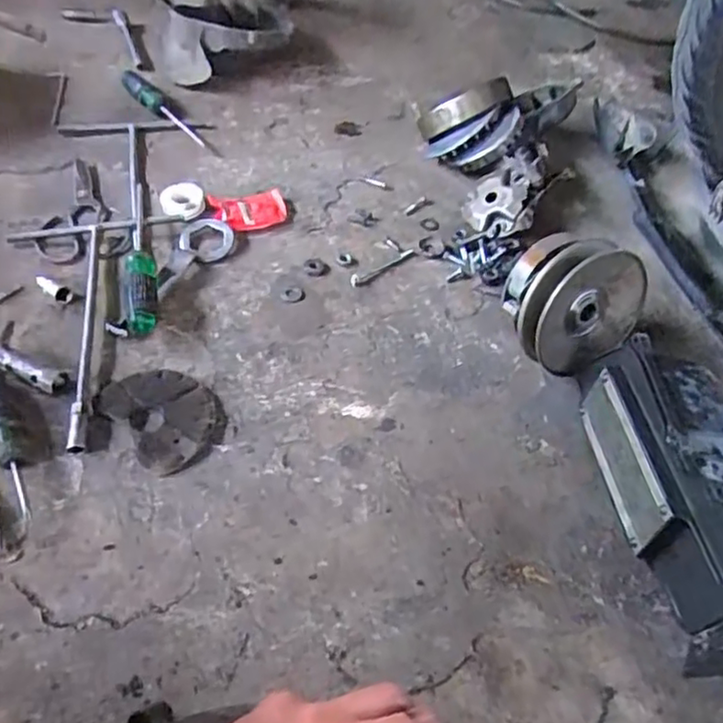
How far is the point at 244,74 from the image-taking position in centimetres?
100.7

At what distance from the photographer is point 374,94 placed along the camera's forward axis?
3.477 feet

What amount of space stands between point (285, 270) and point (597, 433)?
14.96 inches

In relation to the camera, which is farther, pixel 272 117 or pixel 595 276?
pixel 272 117

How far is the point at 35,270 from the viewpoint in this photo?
0.707 m

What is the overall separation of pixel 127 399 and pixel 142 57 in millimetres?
668

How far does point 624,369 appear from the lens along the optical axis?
0.580m

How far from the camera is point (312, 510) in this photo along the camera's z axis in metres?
0.562

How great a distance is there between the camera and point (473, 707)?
476 millimetres

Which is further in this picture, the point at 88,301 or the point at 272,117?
the point at 272,117

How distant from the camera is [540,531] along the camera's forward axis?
0.560m

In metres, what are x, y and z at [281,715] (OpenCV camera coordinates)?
(-0.037, 0.163, 0.304)

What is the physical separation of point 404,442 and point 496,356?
0.149 metres

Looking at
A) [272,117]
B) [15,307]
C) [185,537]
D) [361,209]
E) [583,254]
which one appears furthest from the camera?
[272,117]

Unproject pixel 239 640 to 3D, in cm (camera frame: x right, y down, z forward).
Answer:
(-9.1, 20.9, 49.3)

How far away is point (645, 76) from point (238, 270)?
821mm

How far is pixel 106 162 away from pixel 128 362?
1.163 ft

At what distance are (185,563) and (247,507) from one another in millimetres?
66

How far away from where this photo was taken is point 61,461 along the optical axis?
1.894 feet

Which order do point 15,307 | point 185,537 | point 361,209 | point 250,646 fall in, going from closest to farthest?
point 250,646 → point 185,537 → point 15,307 → point 361,209

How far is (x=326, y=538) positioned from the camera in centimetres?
54.8

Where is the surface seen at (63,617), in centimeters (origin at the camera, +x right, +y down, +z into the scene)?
(-22.2, 19.1, 49.2)
